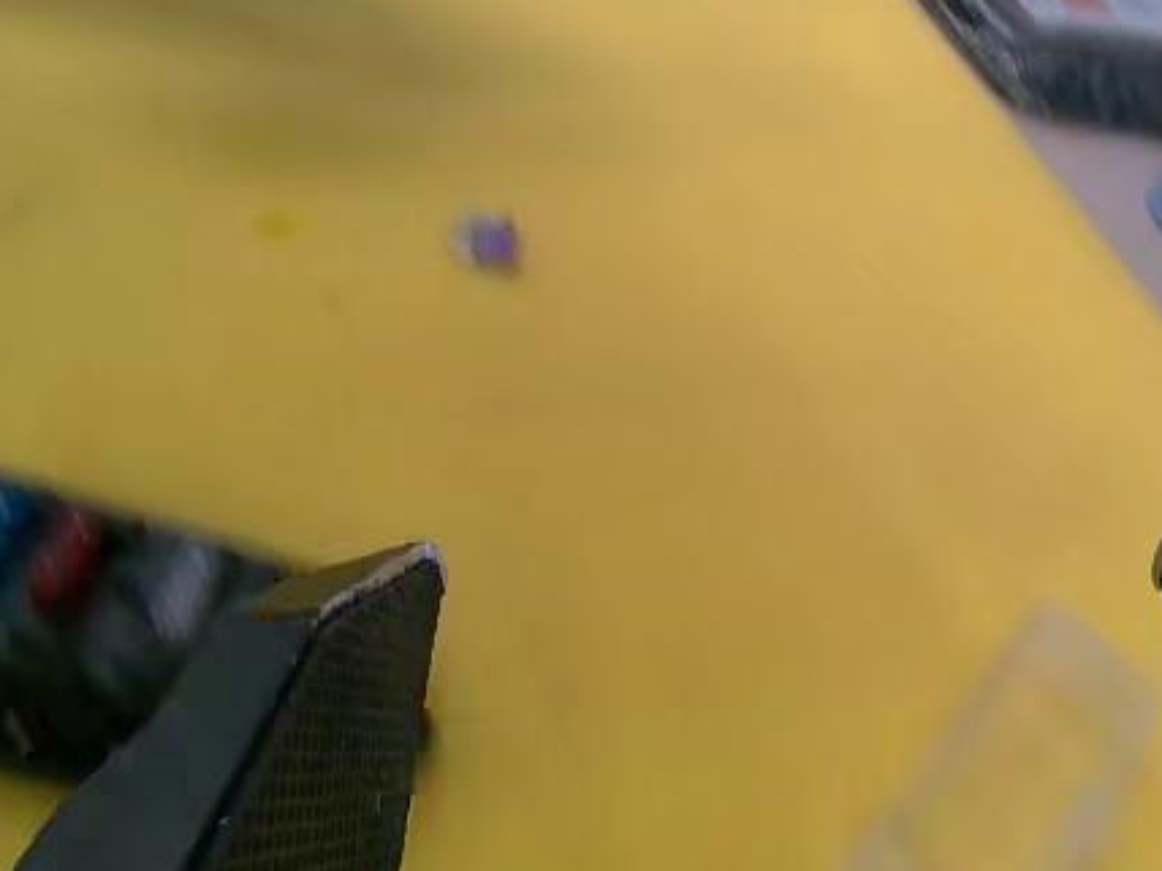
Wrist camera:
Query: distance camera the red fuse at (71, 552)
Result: The depth is 0.170 m.
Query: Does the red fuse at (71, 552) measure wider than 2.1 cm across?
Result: Nope.
